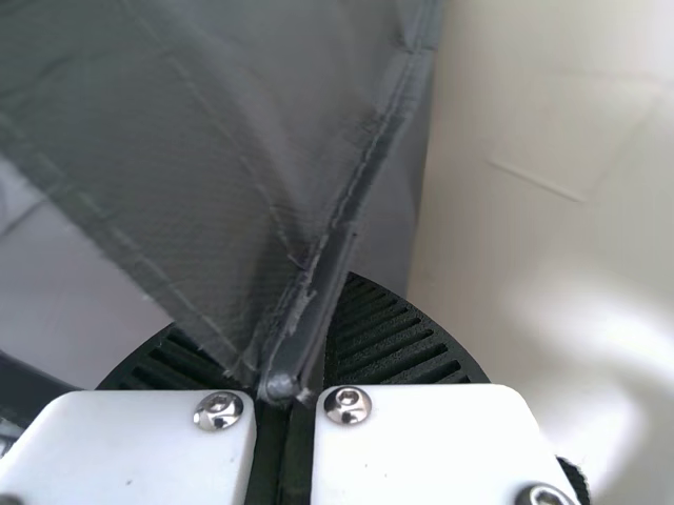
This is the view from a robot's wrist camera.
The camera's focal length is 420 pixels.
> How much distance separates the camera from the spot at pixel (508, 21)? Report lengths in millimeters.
235
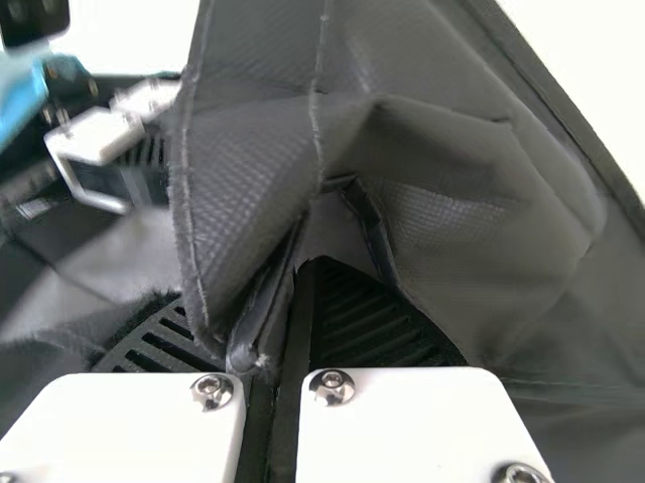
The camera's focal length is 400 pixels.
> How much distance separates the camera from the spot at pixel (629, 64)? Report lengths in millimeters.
316
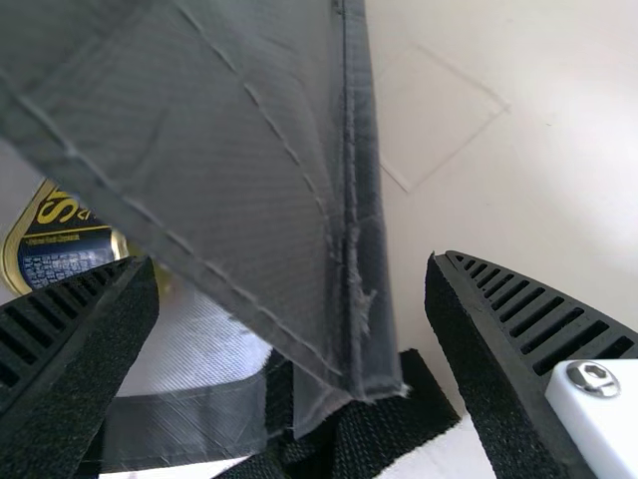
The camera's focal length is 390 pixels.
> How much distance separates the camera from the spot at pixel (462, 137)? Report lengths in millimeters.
161
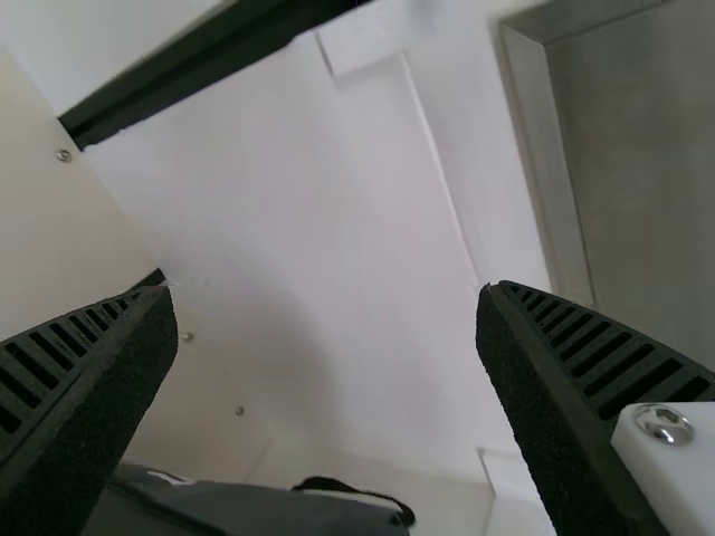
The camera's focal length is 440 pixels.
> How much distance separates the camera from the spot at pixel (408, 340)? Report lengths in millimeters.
422
